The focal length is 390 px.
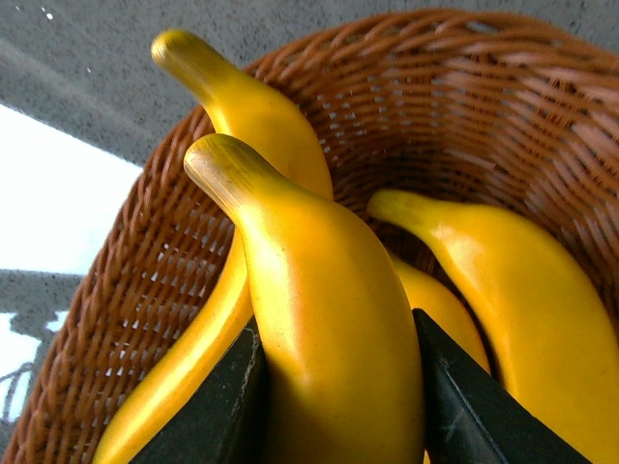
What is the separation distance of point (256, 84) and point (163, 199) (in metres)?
0.06

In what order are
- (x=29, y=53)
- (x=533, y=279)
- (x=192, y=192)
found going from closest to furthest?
(x=533, y=279) < (x=192, y=192) < (x=29, y=53)

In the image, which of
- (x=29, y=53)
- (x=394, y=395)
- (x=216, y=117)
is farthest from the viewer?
(x=29, y=53)

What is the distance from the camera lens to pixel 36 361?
9.73 inches

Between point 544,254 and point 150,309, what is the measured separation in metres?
0.17

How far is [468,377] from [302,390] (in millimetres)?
32

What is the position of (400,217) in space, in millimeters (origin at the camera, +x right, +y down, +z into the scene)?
(37, -8, 157)

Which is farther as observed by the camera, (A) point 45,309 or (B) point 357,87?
(A) point 45,309

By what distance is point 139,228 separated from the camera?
16.5 cm

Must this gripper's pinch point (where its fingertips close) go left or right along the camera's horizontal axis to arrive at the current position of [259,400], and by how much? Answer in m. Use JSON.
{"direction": "left", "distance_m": 0.018}

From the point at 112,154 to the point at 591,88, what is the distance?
0.860ft

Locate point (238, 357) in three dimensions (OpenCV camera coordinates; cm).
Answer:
(-1.4, 2.4, 7.7)

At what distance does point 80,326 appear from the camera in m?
0.16

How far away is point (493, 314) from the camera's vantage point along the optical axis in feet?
0.43

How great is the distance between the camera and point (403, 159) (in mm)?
181

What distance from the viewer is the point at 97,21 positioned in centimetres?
28.6

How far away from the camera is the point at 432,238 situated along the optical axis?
0.489ft

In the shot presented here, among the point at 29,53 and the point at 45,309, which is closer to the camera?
the point at 45,309

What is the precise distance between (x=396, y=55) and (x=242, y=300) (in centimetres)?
10.7

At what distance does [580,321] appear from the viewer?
11.8 centimetres

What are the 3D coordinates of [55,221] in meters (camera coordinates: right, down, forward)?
(-0.175, -0.010, 0.263)

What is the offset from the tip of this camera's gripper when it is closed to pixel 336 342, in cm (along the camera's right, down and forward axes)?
(-0.3, -0.2, -2.6)

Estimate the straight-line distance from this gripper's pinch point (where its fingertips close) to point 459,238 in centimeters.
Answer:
6.7

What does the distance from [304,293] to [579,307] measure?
95 mm

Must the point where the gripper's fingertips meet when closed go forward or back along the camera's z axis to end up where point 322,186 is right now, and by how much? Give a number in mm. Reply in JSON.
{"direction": "forward", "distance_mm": 50}

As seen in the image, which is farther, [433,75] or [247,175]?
[433,75]

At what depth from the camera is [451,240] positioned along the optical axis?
0.470 ft
